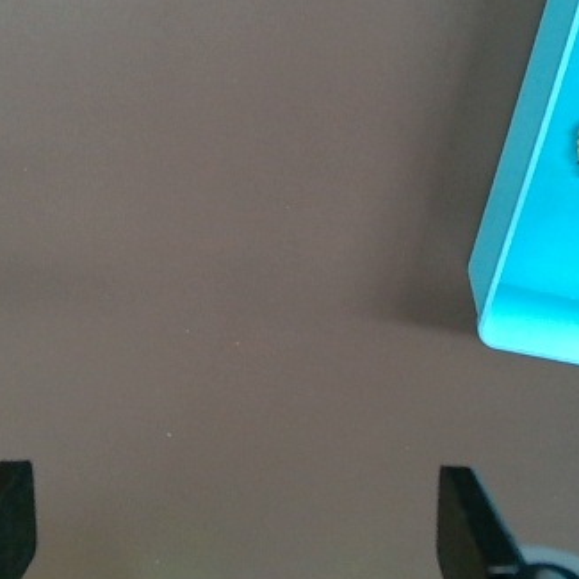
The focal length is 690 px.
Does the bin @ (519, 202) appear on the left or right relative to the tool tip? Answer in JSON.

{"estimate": "right"}

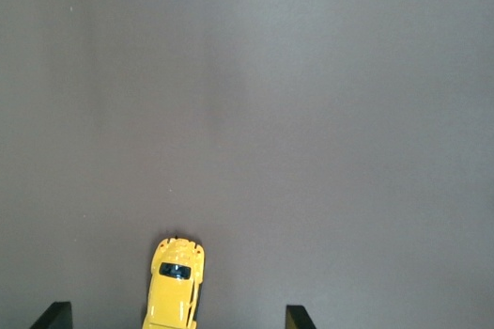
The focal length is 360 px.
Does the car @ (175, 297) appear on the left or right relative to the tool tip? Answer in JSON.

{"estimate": "left"}

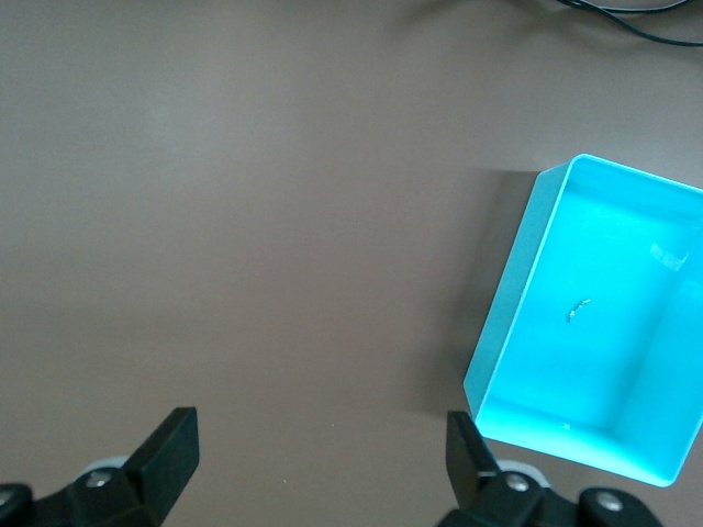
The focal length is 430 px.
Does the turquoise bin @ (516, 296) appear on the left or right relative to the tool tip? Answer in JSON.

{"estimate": "right"}

